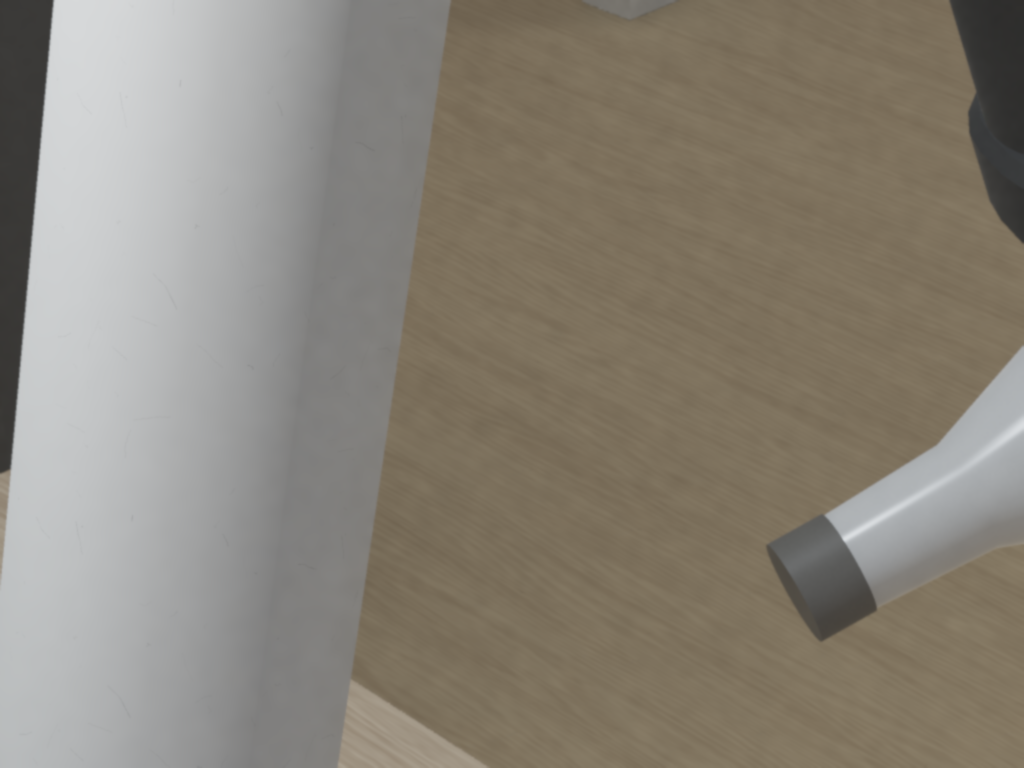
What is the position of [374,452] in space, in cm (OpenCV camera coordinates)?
(-2.8, 1.4, 60.5)

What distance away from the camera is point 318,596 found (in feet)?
1.98

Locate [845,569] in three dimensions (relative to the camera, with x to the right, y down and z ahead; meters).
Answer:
(0.088, 0.049, 0.783)

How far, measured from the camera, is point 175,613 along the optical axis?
0.59 m

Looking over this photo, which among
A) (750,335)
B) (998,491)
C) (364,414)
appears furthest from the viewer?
(750,335)

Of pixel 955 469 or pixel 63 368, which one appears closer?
pixel 63 368

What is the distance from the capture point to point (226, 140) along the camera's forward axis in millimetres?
549

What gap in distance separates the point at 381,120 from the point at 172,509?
0.09 m

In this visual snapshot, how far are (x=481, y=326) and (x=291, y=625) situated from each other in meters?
2.58

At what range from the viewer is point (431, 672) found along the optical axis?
263.7 centimetres

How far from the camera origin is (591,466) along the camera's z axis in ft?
9.61

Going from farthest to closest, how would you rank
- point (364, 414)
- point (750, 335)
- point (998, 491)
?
point (750, 335) → point (998, 491) → point (364, 414)

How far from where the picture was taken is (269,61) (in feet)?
1.78

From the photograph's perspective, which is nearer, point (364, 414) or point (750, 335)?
point (364, 414)

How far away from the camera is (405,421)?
3.01 m

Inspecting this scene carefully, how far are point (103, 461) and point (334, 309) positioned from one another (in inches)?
2.16

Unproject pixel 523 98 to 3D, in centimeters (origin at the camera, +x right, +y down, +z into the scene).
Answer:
(1.4, -35.4, 367.2)

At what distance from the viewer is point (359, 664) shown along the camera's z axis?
264.9 cm

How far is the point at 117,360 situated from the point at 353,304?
0.05m

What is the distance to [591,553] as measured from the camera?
2796 mm

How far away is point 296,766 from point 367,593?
6.993 ft

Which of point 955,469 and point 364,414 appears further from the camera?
point 955,469

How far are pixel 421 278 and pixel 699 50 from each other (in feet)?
2.26
